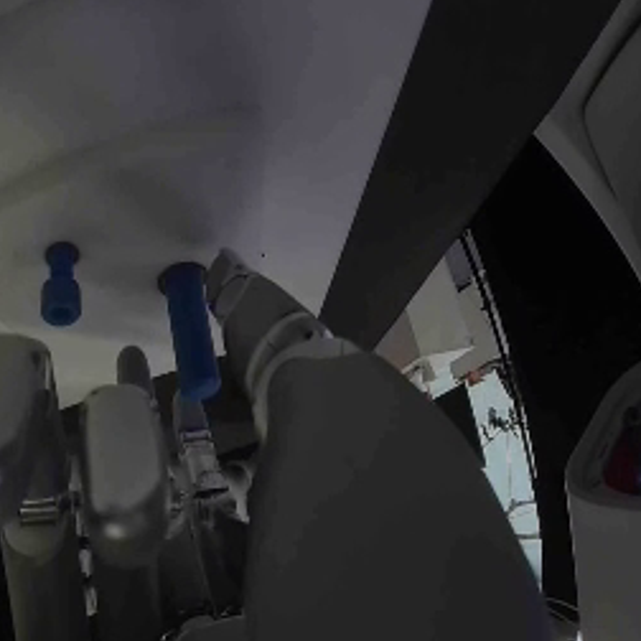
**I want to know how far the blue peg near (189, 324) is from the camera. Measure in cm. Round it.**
12 cm

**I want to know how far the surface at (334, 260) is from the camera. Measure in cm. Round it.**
20 cm

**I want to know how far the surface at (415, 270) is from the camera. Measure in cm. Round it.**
25 cm

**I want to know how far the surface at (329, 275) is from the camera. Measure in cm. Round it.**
21 cm

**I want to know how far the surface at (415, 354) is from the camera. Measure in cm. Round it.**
167 cm

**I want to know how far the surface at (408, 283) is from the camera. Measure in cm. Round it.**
27 cm

